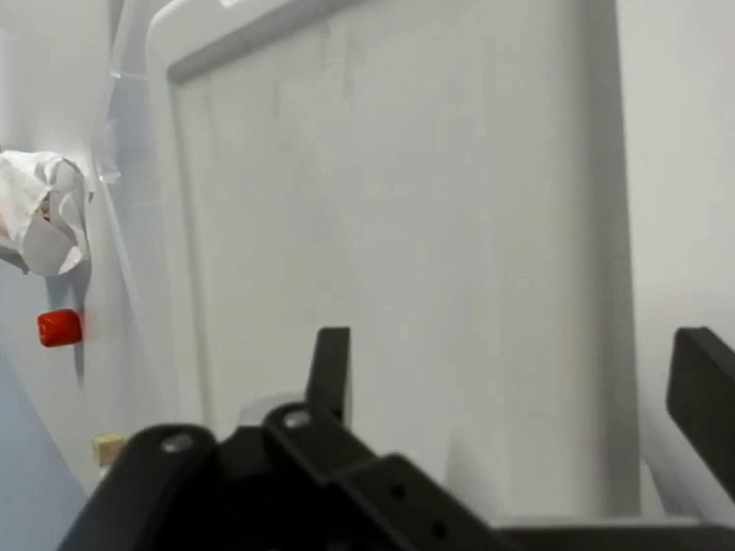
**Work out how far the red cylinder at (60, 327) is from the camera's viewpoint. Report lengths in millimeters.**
966

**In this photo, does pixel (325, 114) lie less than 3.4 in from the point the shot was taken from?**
no

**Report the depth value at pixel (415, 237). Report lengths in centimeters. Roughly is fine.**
19

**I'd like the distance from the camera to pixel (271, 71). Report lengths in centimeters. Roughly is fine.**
24

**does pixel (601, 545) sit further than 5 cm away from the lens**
yes

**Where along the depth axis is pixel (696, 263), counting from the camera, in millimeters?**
199

